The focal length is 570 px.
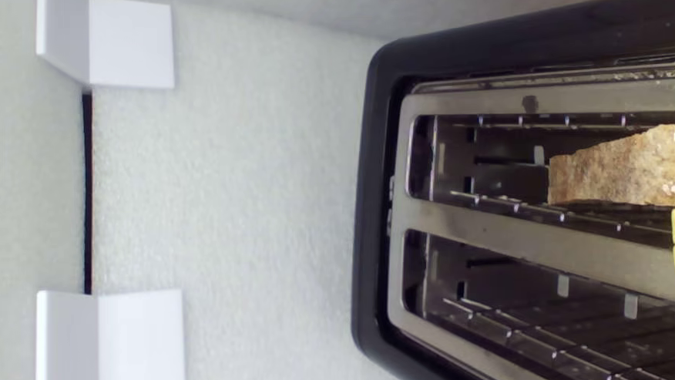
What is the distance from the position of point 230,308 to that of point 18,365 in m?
0.125

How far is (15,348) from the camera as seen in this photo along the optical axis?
0.328 meters

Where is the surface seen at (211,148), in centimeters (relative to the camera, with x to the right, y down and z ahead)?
(-9.0, -3.0, 42.2)

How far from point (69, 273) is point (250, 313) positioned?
0.378 ft

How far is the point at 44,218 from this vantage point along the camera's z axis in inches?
14.24

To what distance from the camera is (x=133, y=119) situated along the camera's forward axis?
0.398 metres

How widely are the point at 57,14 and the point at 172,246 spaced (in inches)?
6.56

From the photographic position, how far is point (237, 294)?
0.410 meters

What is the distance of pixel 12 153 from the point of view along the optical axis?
35.6 cm

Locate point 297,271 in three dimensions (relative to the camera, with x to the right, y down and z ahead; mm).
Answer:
(-29, 60, 436)

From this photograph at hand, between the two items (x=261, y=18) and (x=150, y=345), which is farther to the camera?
(x=261, y=18)

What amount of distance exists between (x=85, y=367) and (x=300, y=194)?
0.181 metres

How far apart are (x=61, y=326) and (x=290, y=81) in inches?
9.33

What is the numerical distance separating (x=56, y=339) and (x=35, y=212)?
75 millimetres

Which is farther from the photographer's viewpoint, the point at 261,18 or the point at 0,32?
the point at 261,18

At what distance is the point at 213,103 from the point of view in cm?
43.1

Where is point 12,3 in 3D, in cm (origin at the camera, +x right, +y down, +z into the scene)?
(-20.0, -11.6, 37.2)

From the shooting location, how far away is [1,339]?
32.1 cm

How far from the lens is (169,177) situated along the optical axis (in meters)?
0.402

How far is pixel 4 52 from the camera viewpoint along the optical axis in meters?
0.363
